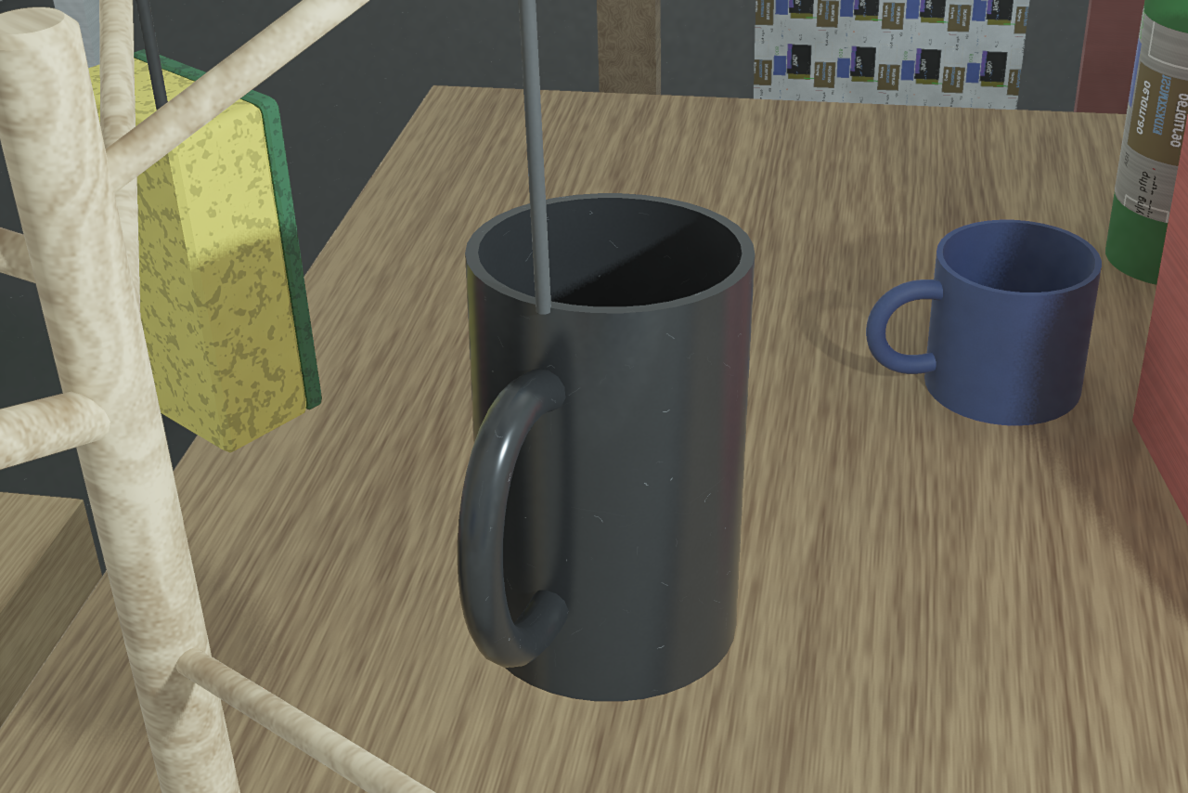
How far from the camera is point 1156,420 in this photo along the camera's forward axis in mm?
788

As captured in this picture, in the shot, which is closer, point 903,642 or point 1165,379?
point 903,642

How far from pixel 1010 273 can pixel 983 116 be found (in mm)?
318

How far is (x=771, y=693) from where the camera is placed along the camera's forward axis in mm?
667

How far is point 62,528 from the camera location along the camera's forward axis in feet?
5.737

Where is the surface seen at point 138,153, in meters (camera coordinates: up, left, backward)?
(0.043, 0.081, -0.290)

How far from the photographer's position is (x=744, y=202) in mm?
1045

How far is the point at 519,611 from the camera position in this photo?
401 millimetres

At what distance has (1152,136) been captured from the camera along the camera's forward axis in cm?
90.2

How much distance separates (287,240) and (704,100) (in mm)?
710

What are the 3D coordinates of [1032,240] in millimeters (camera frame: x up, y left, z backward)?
(82, -229, -849)

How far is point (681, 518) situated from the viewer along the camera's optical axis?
0.383 meters

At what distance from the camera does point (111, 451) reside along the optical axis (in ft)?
1.020

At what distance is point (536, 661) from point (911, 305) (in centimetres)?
57.2

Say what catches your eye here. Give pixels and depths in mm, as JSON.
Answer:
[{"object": "sponge", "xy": [222, 270], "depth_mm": 504}]

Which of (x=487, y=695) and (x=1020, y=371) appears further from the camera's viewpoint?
(x=1020, y=371)

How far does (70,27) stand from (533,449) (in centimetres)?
14.6

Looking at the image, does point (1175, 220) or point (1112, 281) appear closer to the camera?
point (1175, 220)
